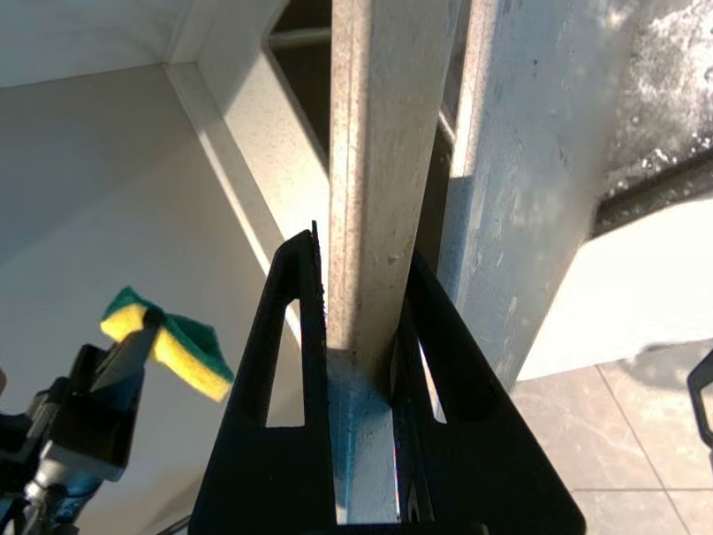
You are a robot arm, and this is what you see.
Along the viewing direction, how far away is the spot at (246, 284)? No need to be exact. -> 0.89 meters
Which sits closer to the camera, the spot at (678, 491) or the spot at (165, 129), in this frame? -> the spot at (165, 129)
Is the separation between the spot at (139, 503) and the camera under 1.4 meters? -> yep
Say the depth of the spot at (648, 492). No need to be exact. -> 1.51 meters
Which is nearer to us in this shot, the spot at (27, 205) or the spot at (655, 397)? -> the spot at (27, 205)
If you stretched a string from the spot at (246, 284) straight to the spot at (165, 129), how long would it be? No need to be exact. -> 0.29 meters
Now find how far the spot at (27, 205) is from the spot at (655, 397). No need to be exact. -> 1.36 meters
